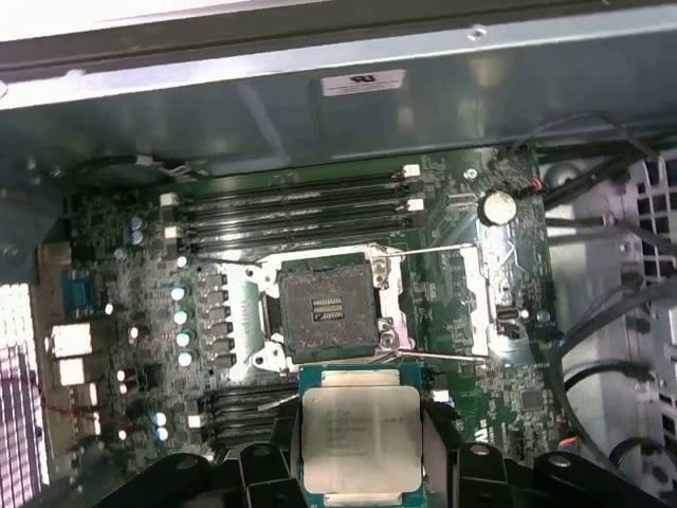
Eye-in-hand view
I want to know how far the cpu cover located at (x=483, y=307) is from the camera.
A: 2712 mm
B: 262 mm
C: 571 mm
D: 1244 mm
B
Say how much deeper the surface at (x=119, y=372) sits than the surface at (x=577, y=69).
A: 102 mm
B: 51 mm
A
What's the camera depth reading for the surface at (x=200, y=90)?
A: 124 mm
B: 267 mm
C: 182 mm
A
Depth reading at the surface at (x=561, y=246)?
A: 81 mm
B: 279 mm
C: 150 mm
B
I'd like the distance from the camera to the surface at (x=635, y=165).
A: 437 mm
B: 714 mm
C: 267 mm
C
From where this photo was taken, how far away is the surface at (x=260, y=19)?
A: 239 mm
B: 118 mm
B
